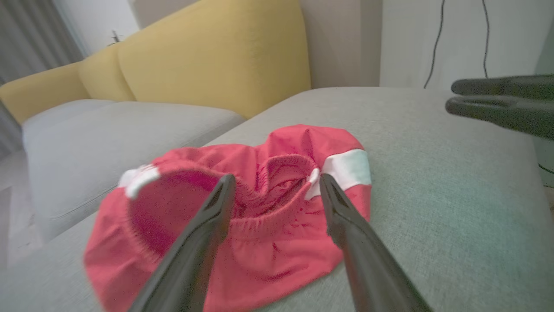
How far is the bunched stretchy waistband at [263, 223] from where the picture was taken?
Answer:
Approximately 0.154 m.
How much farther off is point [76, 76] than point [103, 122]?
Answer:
About 1.171 m.
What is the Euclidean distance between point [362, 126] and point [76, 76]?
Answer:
Roughly 2.756 m.
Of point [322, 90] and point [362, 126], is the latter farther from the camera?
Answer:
No.
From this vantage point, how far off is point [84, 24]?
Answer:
Close to 2.035 m.
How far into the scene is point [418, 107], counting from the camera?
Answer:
It's 0.375 m away.
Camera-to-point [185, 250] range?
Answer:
I'd estimate 0.063 m.
